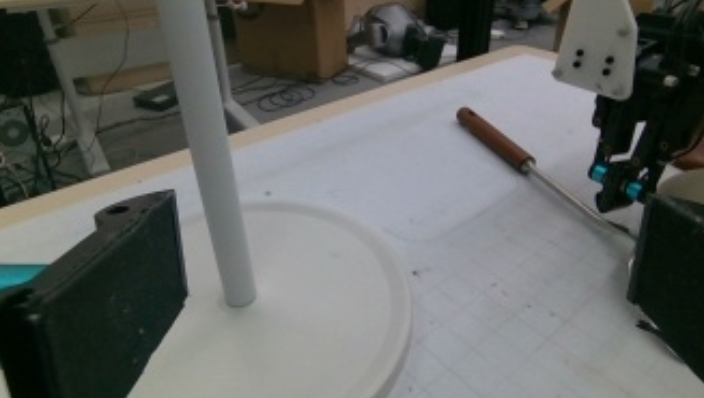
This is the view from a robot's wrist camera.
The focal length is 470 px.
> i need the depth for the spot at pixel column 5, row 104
138.0 centimeters
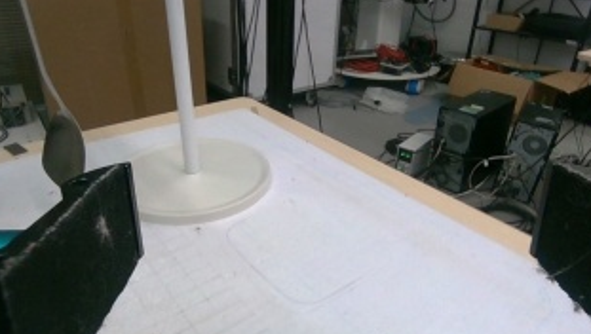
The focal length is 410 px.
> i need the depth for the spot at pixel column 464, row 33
314.5 centimeters
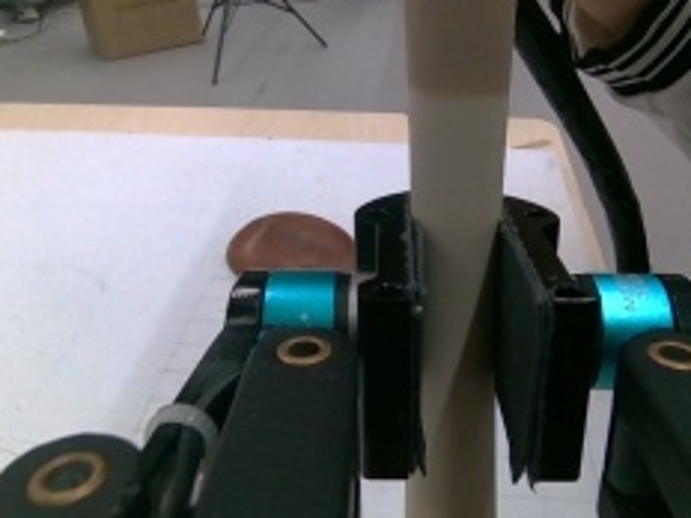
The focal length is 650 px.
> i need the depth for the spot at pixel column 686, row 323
7.3 centimeters
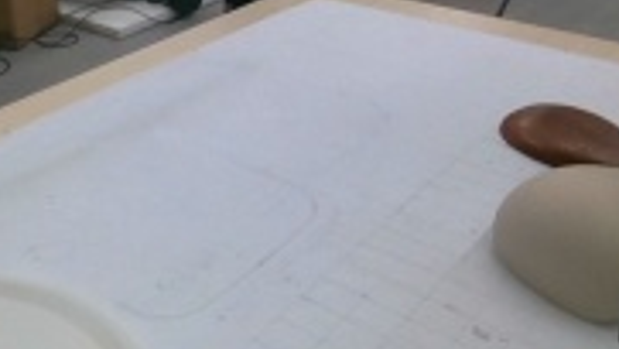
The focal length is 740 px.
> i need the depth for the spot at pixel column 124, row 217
42.3 centimeters
